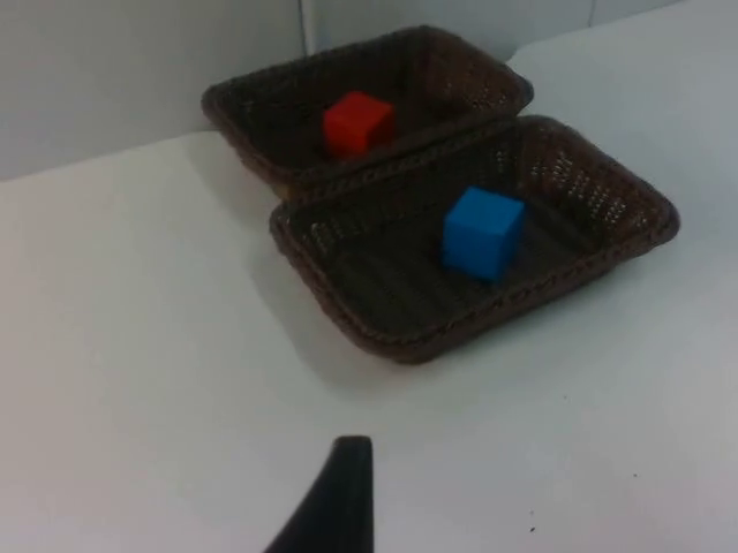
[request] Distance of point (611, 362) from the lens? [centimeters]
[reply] Maybe 53.7 cm.
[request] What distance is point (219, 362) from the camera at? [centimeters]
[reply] Estimated at 54.3 cm.
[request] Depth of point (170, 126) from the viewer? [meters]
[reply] That's 0.757 m.
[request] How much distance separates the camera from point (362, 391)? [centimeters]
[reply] Maybe 52.1 cm.
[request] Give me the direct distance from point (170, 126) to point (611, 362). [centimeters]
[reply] It comes to 50.8 cm.
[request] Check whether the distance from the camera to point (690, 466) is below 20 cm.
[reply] no
